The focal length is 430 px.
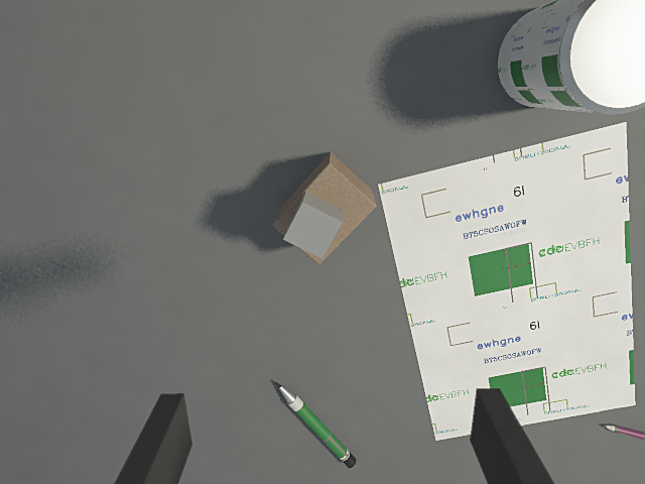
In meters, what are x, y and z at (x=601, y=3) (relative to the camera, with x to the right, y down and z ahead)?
(0.151, -0.129, 0.232)

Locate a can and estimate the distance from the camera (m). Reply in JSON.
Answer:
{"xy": [577, 56], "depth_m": 0.242}

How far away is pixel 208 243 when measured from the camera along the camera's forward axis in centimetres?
40.6

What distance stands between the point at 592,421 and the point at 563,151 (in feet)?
0.98

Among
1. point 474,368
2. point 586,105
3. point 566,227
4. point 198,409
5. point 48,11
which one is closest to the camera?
point 586,105

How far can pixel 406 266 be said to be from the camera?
40.6cm

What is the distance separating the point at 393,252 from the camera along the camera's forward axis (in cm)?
40.2

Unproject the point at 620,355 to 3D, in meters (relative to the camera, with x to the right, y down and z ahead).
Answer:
(0.299, 0.114, 0.431)

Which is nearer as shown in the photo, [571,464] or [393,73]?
[393,73]

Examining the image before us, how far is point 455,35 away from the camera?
1.112 feet

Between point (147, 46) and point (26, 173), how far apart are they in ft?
0.54

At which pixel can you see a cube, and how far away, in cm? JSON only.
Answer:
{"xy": [313, 225], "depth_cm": 30.1}

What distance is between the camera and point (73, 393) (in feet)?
1.54

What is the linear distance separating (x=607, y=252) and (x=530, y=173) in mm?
109

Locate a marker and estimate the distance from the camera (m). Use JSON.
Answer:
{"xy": [317, 427], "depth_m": 0.459}

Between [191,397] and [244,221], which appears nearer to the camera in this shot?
[244,221]

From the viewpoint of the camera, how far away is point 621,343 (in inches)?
16.79

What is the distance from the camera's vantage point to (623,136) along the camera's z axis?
0.36 meters

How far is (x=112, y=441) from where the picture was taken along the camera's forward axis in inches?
19.36

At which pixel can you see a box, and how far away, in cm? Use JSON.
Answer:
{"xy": [335, 195], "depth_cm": 32.5}

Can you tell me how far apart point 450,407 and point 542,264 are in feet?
0.59
